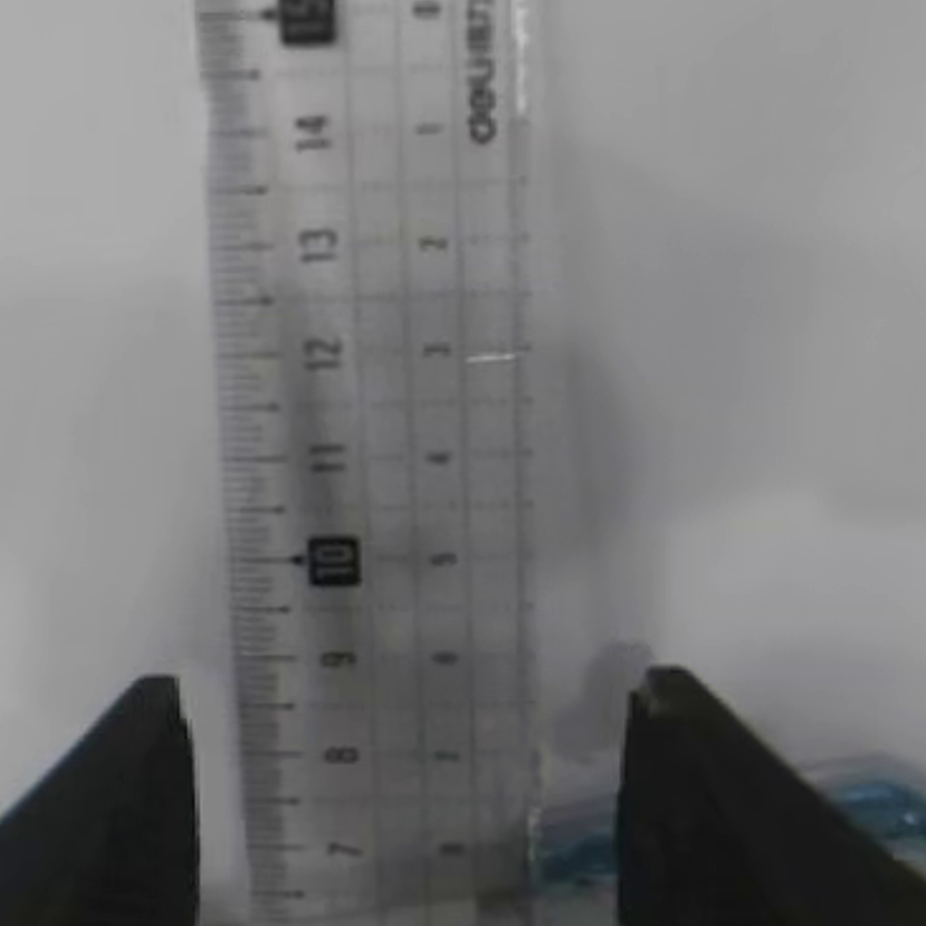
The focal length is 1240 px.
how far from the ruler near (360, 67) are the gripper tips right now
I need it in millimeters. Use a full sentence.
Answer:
The ruler near (360, 67) is located 61 mm from the end effector's fingertips.
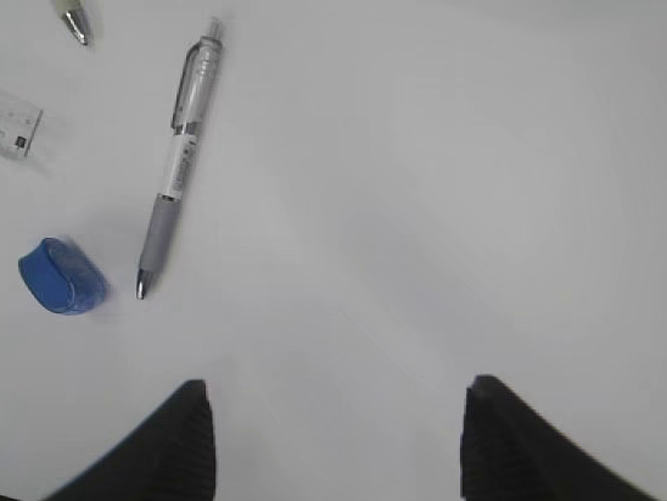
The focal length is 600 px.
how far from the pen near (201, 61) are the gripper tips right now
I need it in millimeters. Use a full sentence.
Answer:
The pen near (201, 61) is located 239 mm from the end effector's fingertips.
